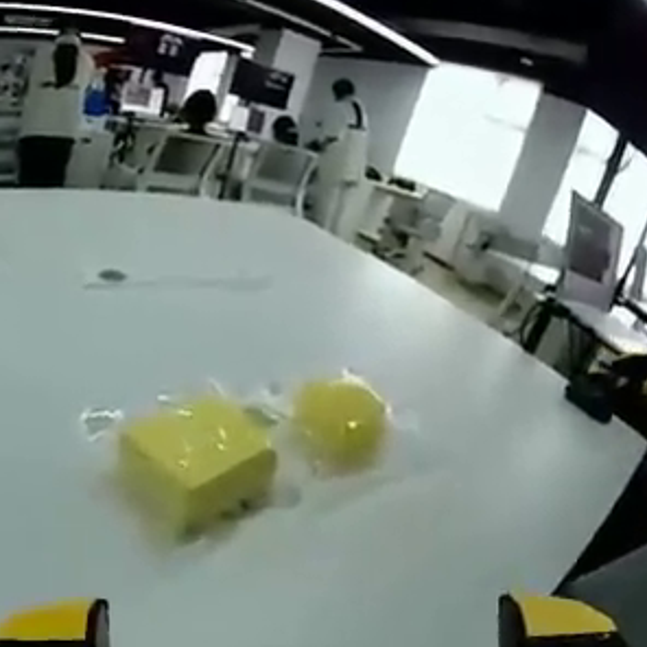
[request] Can I get the width of the square block at (193, 464)?
[reply] roughly 10.8 centimeters
[request] Check which of the round block at (339, 422) and the square block at (193, 464) is farther from the camera.
[reply] the round block
[request] distance between the round block at (339, 422) and the square block at (193, 464)?
[reply] roughly 13.9 centimeters
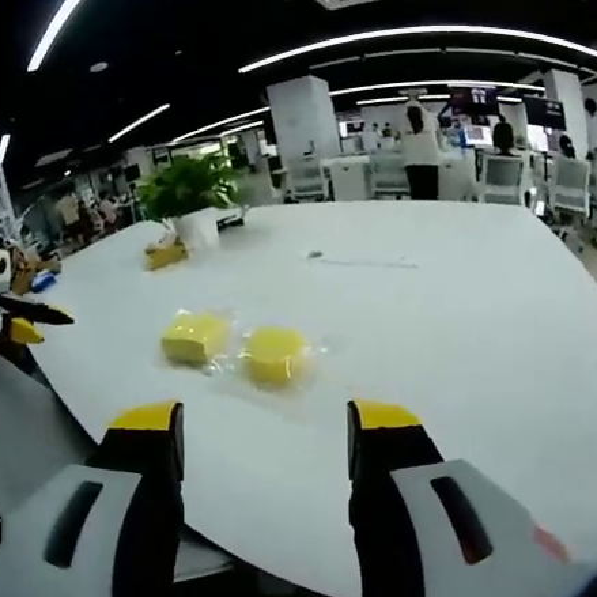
[request] Can I get the width of the round block at (274, 354)?
[reply] roughly 7.7 centimeters
[request] Check which of the table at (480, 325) and the potted plant is farther from the camera.
[reply] the potted plant
[request] distance between the small yellow box at (161, 252) and the square block at (195, 336)?
[reply] roughly 52.6 centimeters
